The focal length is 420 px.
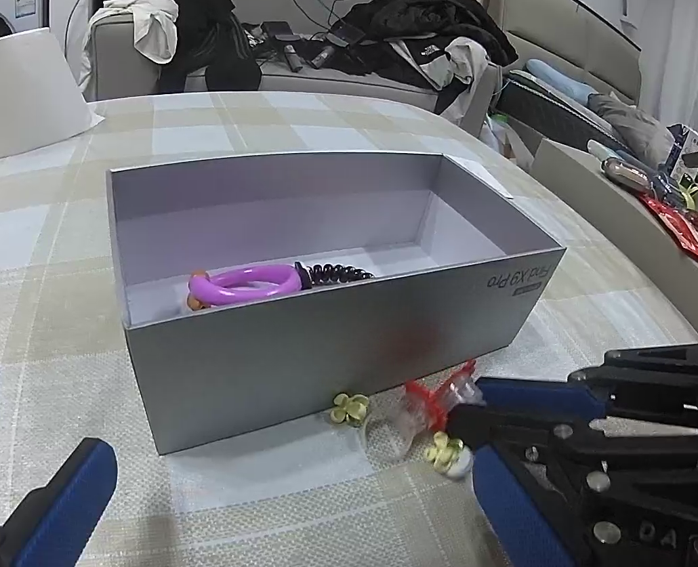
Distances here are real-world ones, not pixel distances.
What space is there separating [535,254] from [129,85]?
1119 mm

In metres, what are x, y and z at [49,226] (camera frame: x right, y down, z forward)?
(-0.185, -0.042, 0.212)

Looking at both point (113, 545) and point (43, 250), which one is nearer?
point (113, 545)

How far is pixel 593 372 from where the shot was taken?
0.15 m

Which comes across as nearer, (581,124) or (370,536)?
(370,536)

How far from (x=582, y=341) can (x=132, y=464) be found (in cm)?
25.4

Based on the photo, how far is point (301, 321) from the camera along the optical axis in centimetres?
11.6

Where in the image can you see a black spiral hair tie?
(339, 275)

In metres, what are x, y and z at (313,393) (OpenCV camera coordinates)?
(-0.012, 0.039, 0.144)

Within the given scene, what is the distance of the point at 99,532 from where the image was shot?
0.10m

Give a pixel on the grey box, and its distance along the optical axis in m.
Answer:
[326,355], 0.133 m

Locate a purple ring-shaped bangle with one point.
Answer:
(244,284)

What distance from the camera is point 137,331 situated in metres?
0.09

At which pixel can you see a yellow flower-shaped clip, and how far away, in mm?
[350, 409], 152 mm

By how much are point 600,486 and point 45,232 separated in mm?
293

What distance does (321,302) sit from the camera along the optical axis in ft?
0.38

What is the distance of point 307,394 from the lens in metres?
0.14

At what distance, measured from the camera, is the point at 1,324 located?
147mm

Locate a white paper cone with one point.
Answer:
[28,94]

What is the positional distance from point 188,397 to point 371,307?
0.06m

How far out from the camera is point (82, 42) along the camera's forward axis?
92.1cm

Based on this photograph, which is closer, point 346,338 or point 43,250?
point 346,338
